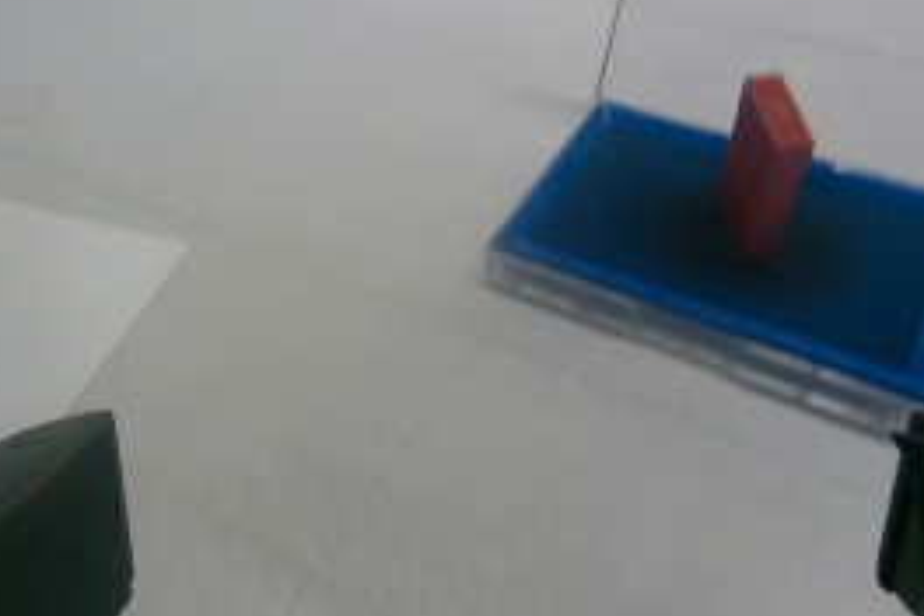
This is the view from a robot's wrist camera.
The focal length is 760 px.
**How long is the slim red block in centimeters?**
4.8cm

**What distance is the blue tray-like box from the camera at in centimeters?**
22.2cm

